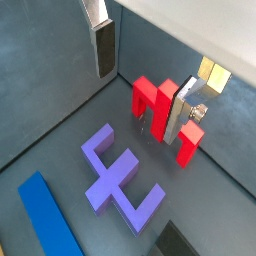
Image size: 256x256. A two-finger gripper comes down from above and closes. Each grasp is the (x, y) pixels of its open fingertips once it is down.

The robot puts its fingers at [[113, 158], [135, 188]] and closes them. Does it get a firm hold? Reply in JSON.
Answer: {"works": true}

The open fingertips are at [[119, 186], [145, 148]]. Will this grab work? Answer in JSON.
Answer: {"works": false, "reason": "finger_hits_object"}

